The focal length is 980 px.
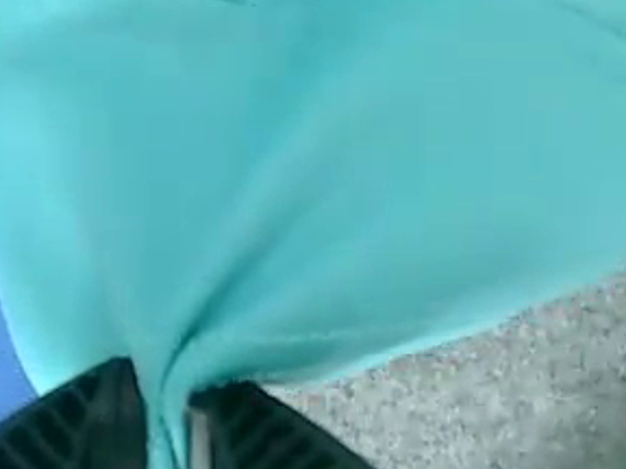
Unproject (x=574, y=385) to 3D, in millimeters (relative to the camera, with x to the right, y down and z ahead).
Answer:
(59, 34, 232)

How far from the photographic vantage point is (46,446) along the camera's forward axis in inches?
4.26

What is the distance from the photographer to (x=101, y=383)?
12.3 centimetres

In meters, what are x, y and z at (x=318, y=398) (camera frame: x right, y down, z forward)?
(0.001, 0.038, 0.227)

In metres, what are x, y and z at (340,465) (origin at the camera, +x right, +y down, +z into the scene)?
(0.003, 0.025, 0.108)

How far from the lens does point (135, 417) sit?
121mm

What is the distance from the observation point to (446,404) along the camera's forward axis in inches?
9.06

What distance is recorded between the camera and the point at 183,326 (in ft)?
0.454

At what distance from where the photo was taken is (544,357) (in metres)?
0.229

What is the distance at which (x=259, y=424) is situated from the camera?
0.117 meters

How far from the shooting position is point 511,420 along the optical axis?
9.18 inches

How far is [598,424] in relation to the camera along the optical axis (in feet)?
0.775
